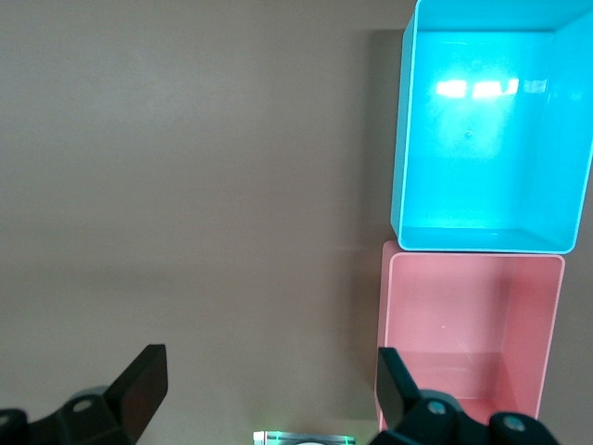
[request] Please compare the surface at (23, 390) and the surface at (388, 184) and say which is nearer to the camera.
[A] the surface at (388, 184) [B] the surface at (23, 390)
[reply] [A]
[request] What depth would a depth sensor at the camera report for the surface at (511, 197)?
[A] 45 inches [B] 176 inches [C] 89 inches [D] 22 inches
[reply] [D]
[request] From the surface at (206, 305), how far is the surface at (145, 298)?
[A] 6 inches [B] 4 inches
[reply] [B]
[request] Is it more than 10 inches from the camera to the surface at (145, 298)?
[A] Yes [B] No
[reply] [A]
[request] Distance of the surface at (206, 305) from the lens?
[A] 76 inches [B] 132 inches [C] 43 inches [D] 25 inches
[reply] [D]
[request] Are the camera and the surface at (184, 296) separated by more than 40 inches?
[A] No [B] Yes
[reply] [A]
